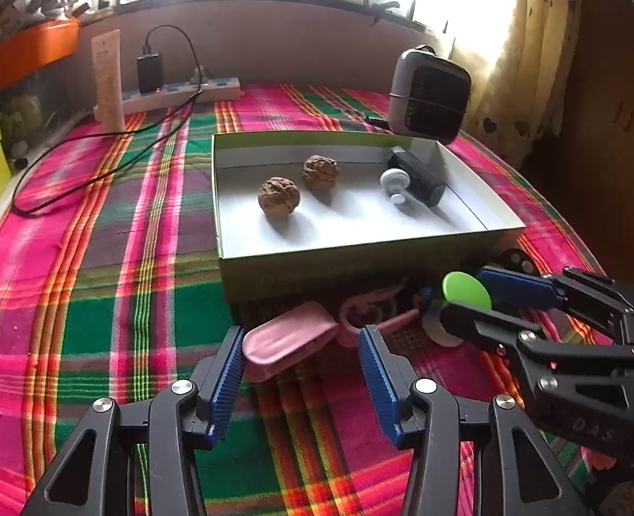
estimated depth of the surface at column 112, row 257 (m) = 0.149
the surface at column 164, row 225 range from camera (m) = 0.174
the surface at column 268, row 348 depth value (m) = 0.107
